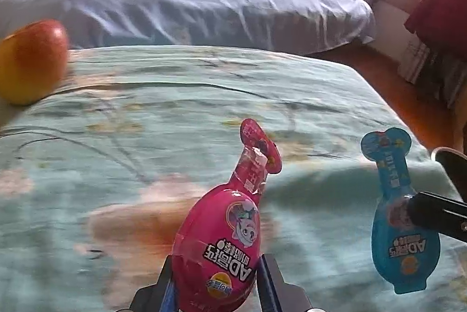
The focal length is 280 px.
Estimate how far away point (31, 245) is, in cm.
13.8
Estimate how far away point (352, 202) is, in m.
0.189
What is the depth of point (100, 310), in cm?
12.3
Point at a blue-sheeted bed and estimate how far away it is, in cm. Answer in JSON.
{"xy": [170, 9], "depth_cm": 42.0}
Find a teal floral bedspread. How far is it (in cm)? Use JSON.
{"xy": [31, 197], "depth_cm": 16.0}
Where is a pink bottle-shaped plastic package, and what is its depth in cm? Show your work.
Pixel: (223, 238)
Edges: (189, 212), (260, 229)
Span in the image = sqrt((260 - 189)**2 + (229 - 212)**2) = 73 px
Actual span ~ 3.1 cm
Depth = focal length * actual span / span in the image = 280 * 3.1 / 73 = 11.9 cm
